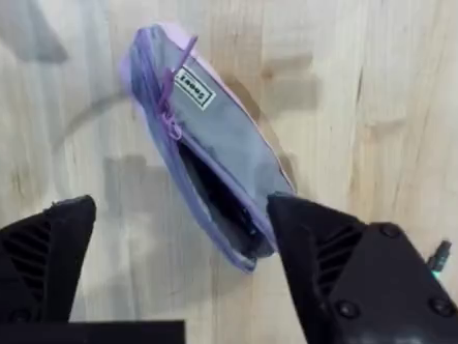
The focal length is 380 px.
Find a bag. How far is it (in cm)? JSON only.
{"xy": [217, 153], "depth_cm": 27.8}
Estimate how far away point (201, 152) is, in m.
0.271
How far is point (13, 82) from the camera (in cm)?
35.9
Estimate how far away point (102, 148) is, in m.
0.376
